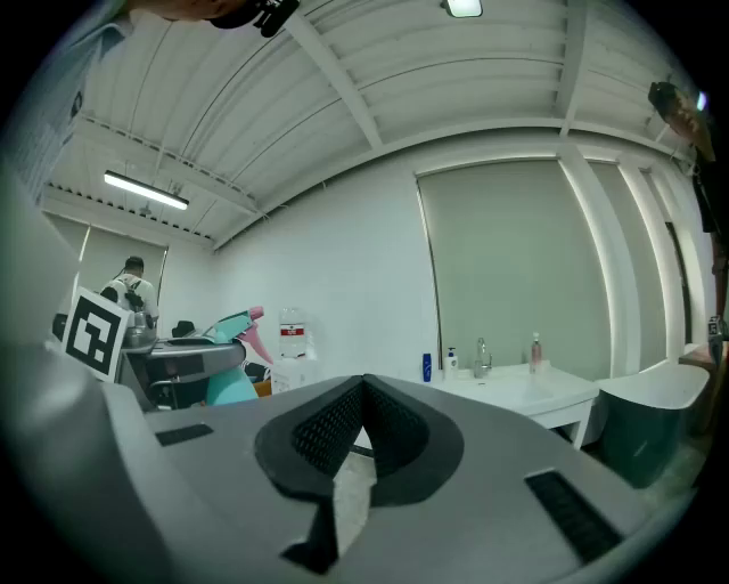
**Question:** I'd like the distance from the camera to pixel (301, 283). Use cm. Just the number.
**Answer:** 174.0

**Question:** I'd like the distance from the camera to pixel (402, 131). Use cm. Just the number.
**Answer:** 123.8

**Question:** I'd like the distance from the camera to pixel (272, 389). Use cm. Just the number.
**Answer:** 136.6

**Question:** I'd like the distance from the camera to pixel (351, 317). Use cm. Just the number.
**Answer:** 140.2

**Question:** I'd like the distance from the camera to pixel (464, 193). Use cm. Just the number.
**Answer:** 128.3

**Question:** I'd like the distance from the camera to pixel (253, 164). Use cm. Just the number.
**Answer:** 153.0

